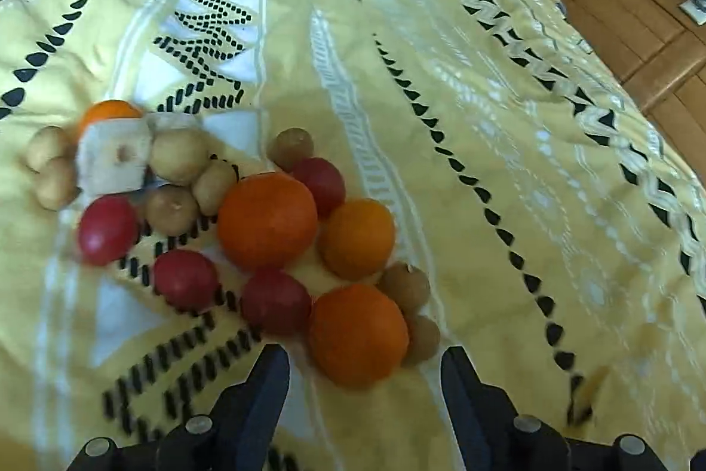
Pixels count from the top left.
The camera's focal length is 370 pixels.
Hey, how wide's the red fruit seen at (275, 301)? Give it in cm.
That'd be about 2.7 cm.

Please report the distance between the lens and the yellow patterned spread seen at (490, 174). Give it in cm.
The yellow patterned spread seen at (490, 174) sits about 27.8 cm away.

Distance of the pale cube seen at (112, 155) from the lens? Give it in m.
I'd say 0.112 m.

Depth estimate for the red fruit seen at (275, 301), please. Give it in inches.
5.4 in or so.

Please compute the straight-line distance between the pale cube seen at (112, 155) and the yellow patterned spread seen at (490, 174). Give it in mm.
approx 258 mm

